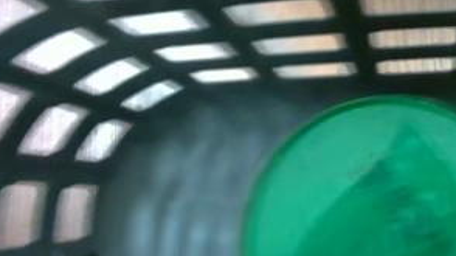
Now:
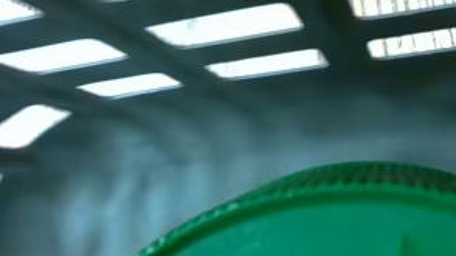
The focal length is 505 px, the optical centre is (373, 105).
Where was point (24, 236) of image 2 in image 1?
[129, 172]
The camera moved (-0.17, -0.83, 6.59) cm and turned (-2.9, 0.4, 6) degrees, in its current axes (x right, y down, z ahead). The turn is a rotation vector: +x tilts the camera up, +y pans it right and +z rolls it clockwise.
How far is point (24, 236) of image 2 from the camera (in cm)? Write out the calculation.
Match in image 1: (129, 172)
Lens distortion: too large to triangulate
Estimated depth ≈ 13.3 cm
